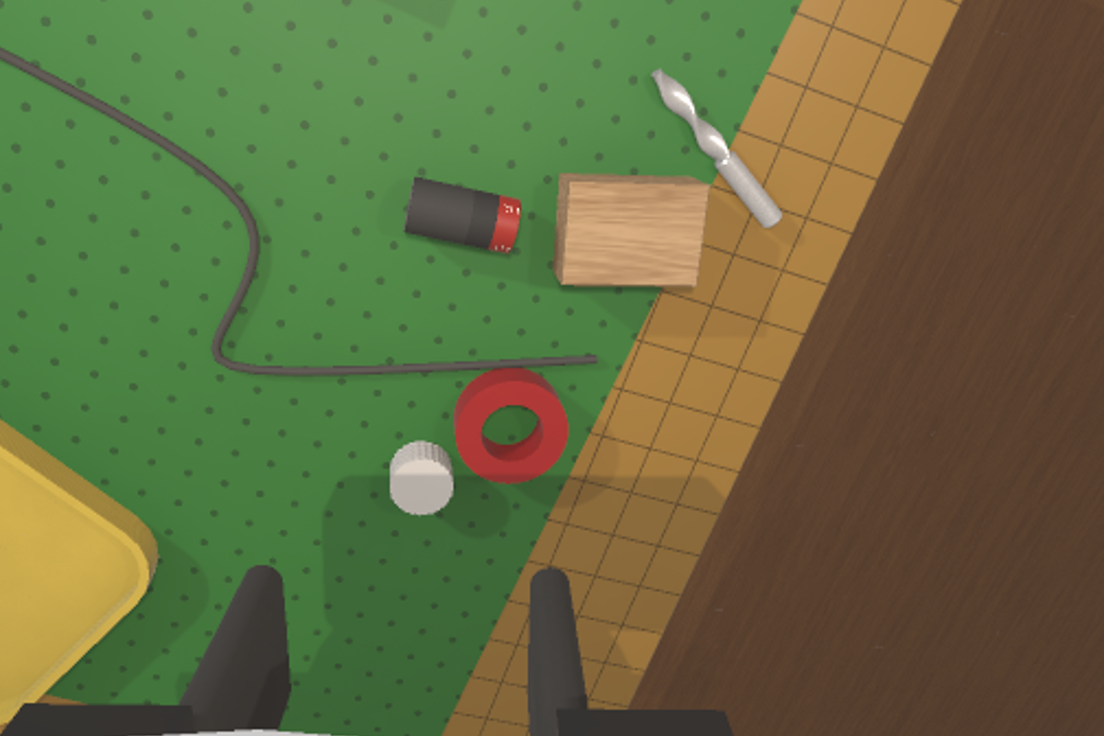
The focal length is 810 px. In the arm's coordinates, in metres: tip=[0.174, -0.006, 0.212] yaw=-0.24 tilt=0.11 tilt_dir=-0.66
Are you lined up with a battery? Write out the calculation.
Battery: at (463, 215)
Where the gripper would land: (405, 200)
Gap right in the image ≈ 0.026 m
Gap up in the image ≈ -0.002 m
Image right, in the arm's axes = (cos(yaw), sin(yaw)) = (cos(-0.24), sin(-0.24)) = (0.971, -0.238)
Image up, in the arm's axes = (-sin(yaw), cos(yaw)) = (0.238, 0.971)
Move = gap right * image right + gap up * image up = 0.026 * (0.971, -0.238) + (-0.002) * (0.238, 0.971) = (0.025, -0.008) m
Goal = tip + move = (0.174, -0.006) + (0.025, -0.008) = (0.199, -0.014) m
Length of the move = sqrt(0.025^2 + (-0.008)^2) = 0.026 m
Lined up (within 0.02 m)? 0.026 >= 0.02, so no
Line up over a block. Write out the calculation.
Block: at (629, 231)
Where the gripper would land: (405, 200)
Gap right in the image ≈ 0.102 m
Gap up in the image ≈ -0.010 m
Image right, in the arm's axes = (cos(yaw), sin(yaw)) = (cos(-0.24), sin(-0.24)) = (0.971, -0.238)
Image up, in the arm's axes = (-sin(yaw), cos(yaw)) = (0.238, 0.971)
Move = gap right * image right + gap up * image up = 0.102 * (0.971, -0.238) + (-0.010) * (0.238, 0.971) = (0.097, -0.034) m
Goal = tip + move = (0.174, -0.006) + (0.097, -0.034) = (0.271, -0.040) m
Length of the move = sqrt(0.097^2 + (-0.034)^2) = 0.103 m
Lined up before the move (within 0.02 m)? 0.103 >= 0.02, so no
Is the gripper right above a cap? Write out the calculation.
Cap: at (421, 478)
Where the gripper would land: (405, 200)
Gap right in the image ≈ 0.004 m
Gap up in the image ≈ -0.139 m
Image right, in the arm's axes = (cos(yaw), sin(yaw)) = (cos(-0.24), sin(-0.24)) = (0.971, -0.238)
Image up, in the arm's axes = (-sin(yaw), cos(yaw)) = (0.238, 0.971)
Move = gap right * image right + gap up * image up = 0.004 * (0.971, -0.238) + (-0.139) * (0.238, 0.971) = (-0.029, -0.136) m
Goal = tip + move = (0.174, -0.006) + (-0.029, -0.136) = (0.145, -0.142) m
Length of the move = sqrt((-0.029)^2 + (-0.136)^2) = 0.139 m
Lined up (within 0.02 m)? 0.139 >= 0.02, so no
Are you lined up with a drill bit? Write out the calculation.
Drill bit: at (719, 152)
Where the gripper would land: (405, 200)
Gap right in the image ≈ 0.149 m
Gap up in the image ≈ 0.023 m
Image right, in the arm's axes = (cos(yaw), sin(yaw)) = (cos(-0.24), sin(-0.24)) = (0.971, -0.238)
Image up, in the arm's axes = (-sin(yaw), cos(yaw)) = (0.238, 0.971)
Move = gap right * image right + gap up * image up = 0.149 * (0.971, -0.238) + 0.023 * (0.238, 0.971) = (0.150, -0.013) m
Goal = tip + move = (0.174, -0.006) + (0.150, -0.013) = (0.324, -0.019) m
Length of the move = sqrt(0.150^2 + (-0.013)^2) = 0.151 m
Lined up (within 0.02 m)? 0.151 >= 0.02, so no
